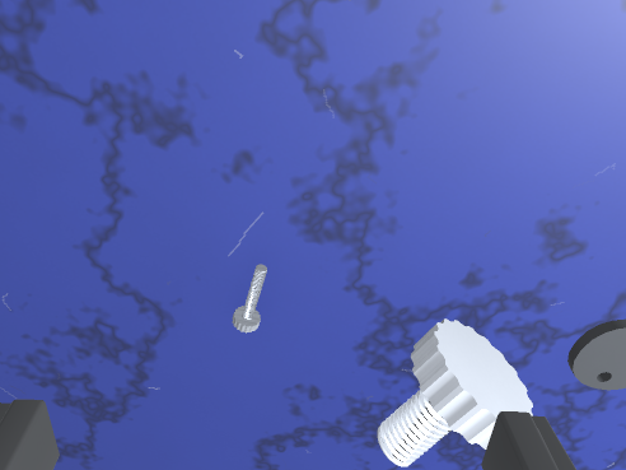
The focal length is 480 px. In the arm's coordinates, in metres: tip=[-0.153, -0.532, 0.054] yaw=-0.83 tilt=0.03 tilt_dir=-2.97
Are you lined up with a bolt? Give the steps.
Bolt: pixel (247, 311)
Going straight down, the gripper lands at: (279, 287)
Offset right in the image ≈ -0.008 m
Offset up in the image ≈ -0.004 m
Image right, in the arm's axes = (cos(yaw), sin(yaw)) = (cos(-0.83), sin(-0.83)) = (0.675, -0.738)
Image up, in the arm's axes = (-sin(yaw), cos(yaw)) = (0.738, 0.675)
Move = offset right × image right + offset up × image up = -0.008 × (0.675, -0.738) + (-0.004) × (0.738, 0.675) = (-0.008, 0.003) m
Goal = tip + move = (-0.153, -0.532) + (-0.008, 0.003) = (-0.161, -0.529) m
Length of the move = √((-0.008)² + 0.003²) = 0.009 m
Lined up (within 0.02 m)? 0.009 < 0.02, so yes
